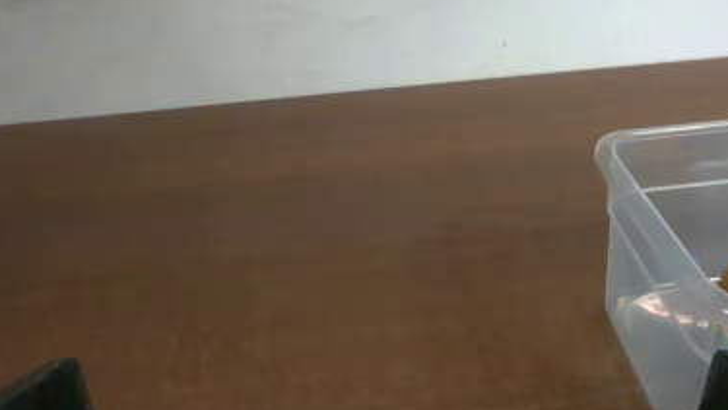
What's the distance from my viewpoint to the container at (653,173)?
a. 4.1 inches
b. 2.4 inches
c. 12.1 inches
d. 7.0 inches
c.
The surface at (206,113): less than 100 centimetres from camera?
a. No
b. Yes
b.
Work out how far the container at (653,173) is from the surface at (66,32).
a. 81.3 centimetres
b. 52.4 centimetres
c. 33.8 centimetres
b.
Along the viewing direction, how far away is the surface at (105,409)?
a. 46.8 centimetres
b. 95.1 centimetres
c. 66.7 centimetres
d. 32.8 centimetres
d.
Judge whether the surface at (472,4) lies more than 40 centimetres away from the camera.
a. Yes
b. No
a.
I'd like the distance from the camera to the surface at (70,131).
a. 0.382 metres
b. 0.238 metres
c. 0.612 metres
c.
